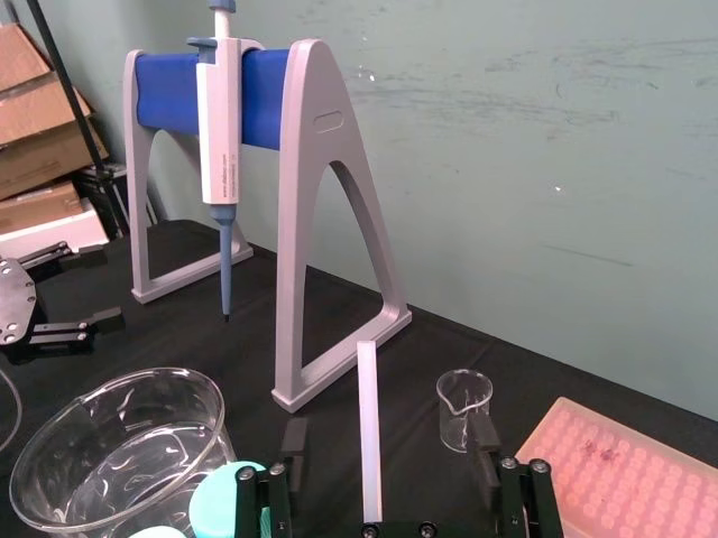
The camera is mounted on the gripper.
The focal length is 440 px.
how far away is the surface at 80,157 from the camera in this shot 1533 millimetres
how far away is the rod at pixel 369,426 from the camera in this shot 163 millimetres
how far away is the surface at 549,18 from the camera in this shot 509 millimetres
